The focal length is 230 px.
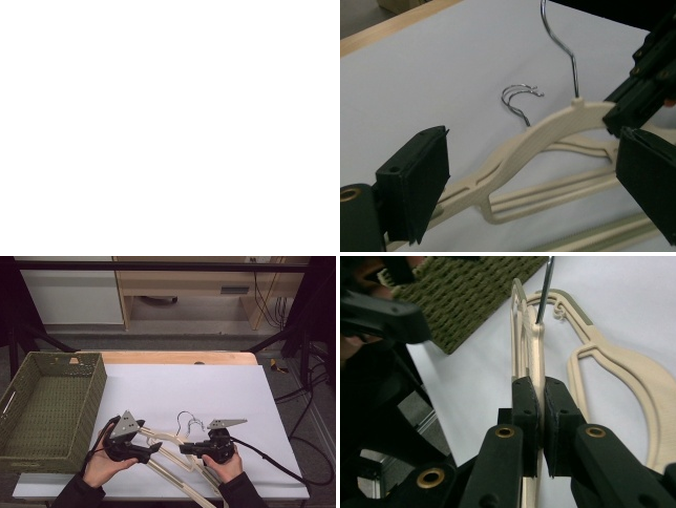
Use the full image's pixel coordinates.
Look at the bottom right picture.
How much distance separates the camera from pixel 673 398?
15.7 centimetres

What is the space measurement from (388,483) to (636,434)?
5.343 ft

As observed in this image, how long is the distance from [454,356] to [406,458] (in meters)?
0.28

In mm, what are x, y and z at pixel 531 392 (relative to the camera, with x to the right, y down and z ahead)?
(10, 4, 93)

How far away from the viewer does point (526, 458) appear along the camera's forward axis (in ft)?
0.26

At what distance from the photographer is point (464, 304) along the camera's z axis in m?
0.34

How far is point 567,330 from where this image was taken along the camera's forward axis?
0.26 m

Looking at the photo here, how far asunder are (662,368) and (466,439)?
195 millimetres

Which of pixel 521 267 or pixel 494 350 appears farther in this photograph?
pixel 521 267

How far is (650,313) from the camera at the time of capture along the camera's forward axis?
0.21 metres

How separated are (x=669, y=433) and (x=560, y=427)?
0.12m

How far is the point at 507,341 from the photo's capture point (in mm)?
306

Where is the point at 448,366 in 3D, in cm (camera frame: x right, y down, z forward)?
(-9.1, -2.4, 35.5)

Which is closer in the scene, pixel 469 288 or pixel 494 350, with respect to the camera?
pixel 494 350

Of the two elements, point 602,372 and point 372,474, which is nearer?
point 602,372

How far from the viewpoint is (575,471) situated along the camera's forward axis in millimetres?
74

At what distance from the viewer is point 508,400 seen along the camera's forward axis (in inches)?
9.63
